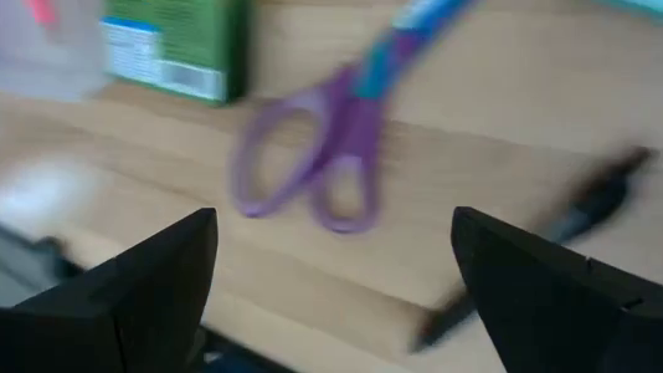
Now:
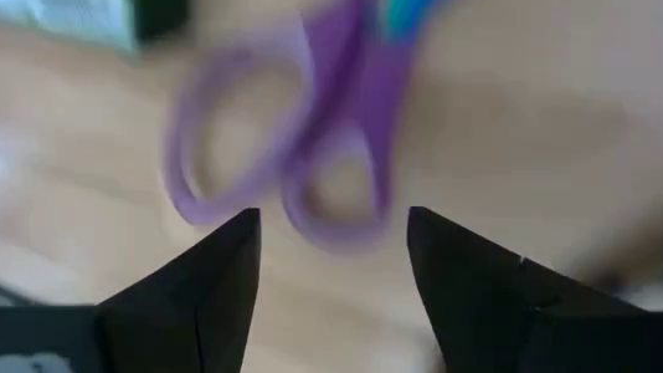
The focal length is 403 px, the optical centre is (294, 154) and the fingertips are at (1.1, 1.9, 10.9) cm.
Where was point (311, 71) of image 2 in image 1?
[323, 116]
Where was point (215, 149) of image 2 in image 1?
[264, 167]
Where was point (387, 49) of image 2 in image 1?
[368, 104]
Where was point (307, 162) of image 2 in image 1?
[322, 174]
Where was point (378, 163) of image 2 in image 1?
[368, 176]
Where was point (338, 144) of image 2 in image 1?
[340, 163]
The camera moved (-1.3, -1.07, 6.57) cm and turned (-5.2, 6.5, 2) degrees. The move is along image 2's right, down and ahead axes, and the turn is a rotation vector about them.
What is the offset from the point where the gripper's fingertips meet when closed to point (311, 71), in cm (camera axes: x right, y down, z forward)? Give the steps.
Same point in image 1: (323, 116)
Lens distortion: small
Without the rotation = (323, 116) rotated by (5.2, -6.5, -2) degrees = (275, 79)
Disparity in x = 275 - 311 = -36 px
Pixels from centre = 275 - 294 = -19 px
Depth = (focal length * move right - pixels from centre * move ahead) / disparity = (403 * (-1.3) - (-19) * 6.57) / (-36) = (-523.9 - (-124.83)) / (-36) = -399.07 / (-36) = 11.1 cm
Right of the camera = (x - centre x) * depth / focal length = (311 - 294) * 11.1 / 403 = 0.5 cm
Down from the camera = (y - centre y) * depth / focal length = (71 - 154) * 11.1 / 403 = -2.3 cm
From the fingertips = (right, down, depth) - fingertips = (0.5, -2.3, 11.1) - (1.1, 1.9, 10.9) = (-0.6, -4.2, 0.2) cm
Is that point where the fingertips would close? no
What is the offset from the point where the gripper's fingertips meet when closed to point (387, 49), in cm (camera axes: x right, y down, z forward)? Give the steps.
Same point in image 1: (368, 104)
Lens distortion: small
Without the rotation = (368, 104) rotated by (5.2, -6.5, -2) degrees = (320, 66)
Disparity in x = 320 - 387 = -67 px
Pixels from centre = 320 - 294 = 26 px
Depth = (focal length * move right - pixels from centre * move ahead) / disparity = (403 * (-1.3) - 26 * 6.57) / (-67) = (-523.9 - 170.82) / (-67) = -694.72 / (-67) = 10.4 cm
Right of the camera = (x - centre x) * depth / focal length = (387 - 294) * 10.4 / 403 = 2.4 cm
Down from the camera = (y - centre y) * depth / focal length = (49 - 154) * 10.4 / 403 = -2.7 cm
From the fingertips = (right, down, depth) - fingertips = (2.4, -2.7, 10.4) - (1.1, 1.9, 10.9) = (1.3, -4.6, -0.5) cm
Is that point where the fingertips would close? no
